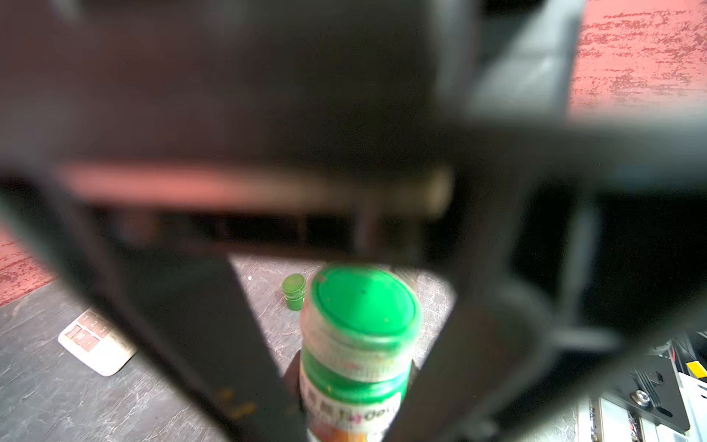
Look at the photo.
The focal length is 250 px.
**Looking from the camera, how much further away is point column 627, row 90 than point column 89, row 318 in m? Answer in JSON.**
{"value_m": 0.078}

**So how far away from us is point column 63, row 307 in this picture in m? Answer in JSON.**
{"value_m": 0.373}

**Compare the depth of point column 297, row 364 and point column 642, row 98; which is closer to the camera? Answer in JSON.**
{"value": "point column 297, row 364"}

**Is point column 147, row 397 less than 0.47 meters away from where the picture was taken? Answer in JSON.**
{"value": true}

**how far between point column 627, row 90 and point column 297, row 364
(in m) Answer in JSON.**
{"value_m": 0.636}

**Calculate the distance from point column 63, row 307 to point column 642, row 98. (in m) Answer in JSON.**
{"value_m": 0.973}

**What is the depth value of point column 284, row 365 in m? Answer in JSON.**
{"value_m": 0.294}

